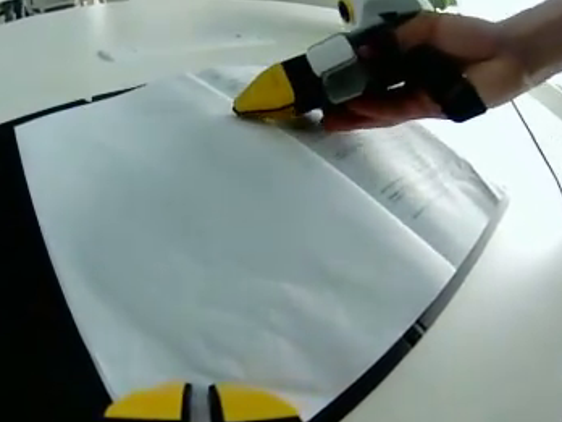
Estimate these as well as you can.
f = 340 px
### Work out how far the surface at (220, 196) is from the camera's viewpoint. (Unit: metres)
About 0.199 metres.

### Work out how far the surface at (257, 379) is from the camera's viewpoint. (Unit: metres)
About 0.125 metres.

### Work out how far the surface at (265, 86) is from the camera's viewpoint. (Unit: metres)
About 0.233 metres.

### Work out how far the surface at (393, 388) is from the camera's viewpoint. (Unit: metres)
About 0.136 metres.

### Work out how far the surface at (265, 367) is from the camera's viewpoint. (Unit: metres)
About 0.129 metres.

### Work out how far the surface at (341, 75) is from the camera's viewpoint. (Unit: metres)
About 0.218 metres.

